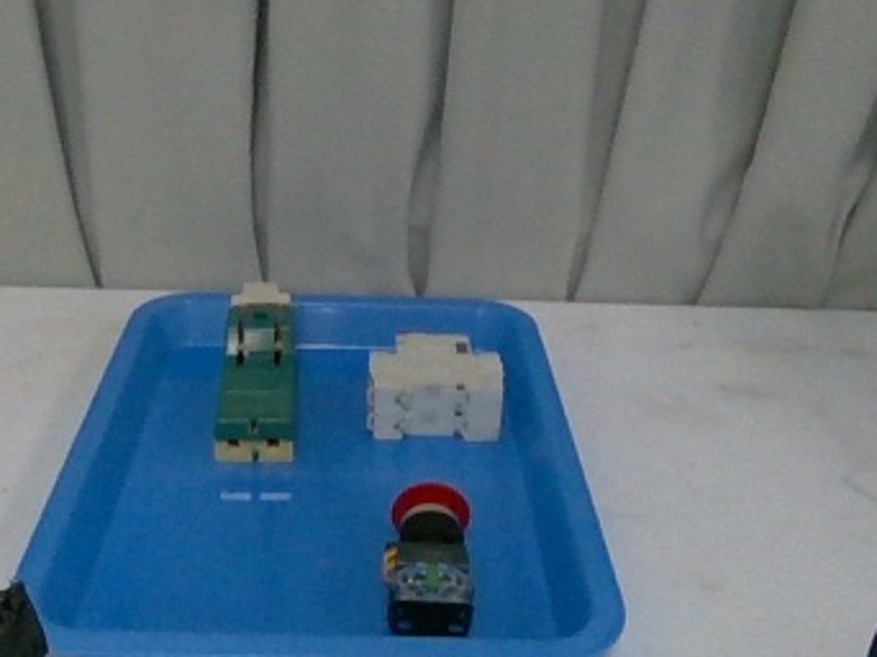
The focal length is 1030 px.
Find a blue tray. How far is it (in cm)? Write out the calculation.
Location: (167, 555)
Edges: (59, 474), (585, 487)
Size in the image = sqrt((585 - 59)**2 + (487 - 474)**2) = 526 px
True size ~ 26.1 cm
Distance from the camera = focal length * true size / size in the image = 1030 * 26.1 / 526 = 51.1 cm
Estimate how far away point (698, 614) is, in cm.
47.8
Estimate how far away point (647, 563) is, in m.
0.508
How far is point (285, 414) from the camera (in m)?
0.561
